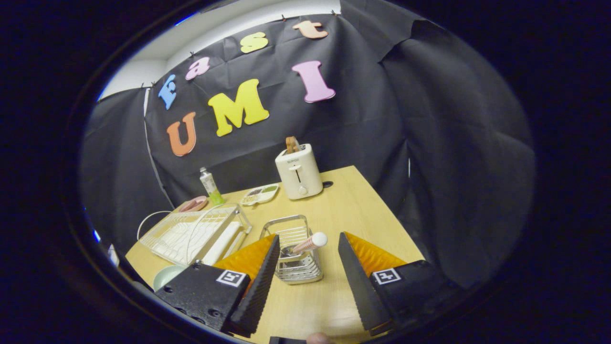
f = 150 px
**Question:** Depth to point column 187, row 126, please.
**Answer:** 0.700m or so.

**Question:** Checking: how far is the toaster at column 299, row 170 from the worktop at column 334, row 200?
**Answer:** Straight line: 0.144m.

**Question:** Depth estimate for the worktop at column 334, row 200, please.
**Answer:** It's 0.436m away.

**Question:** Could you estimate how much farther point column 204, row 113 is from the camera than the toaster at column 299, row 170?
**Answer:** 0.224m behind.

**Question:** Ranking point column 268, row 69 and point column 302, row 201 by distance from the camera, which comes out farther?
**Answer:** Point column 268, row 69 is deeper.

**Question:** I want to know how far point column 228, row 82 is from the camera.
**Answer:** That's 0.618m.

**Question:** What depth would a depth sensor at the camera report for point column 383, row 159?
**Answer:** Roughly 0.750m.

